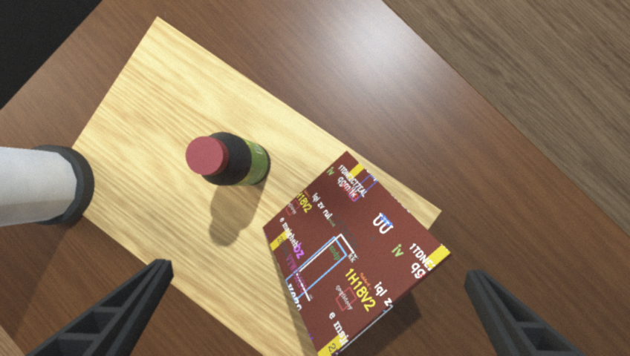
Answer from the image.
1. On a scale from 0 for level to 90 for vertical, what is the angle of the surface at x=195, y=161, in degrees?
0°
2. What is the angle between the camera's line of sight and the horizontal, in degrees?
83°
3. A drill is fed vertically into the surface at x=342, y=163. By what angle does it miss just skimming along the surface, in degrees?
43°
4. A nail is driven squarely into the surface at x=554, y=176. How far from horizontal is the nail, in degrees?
90°
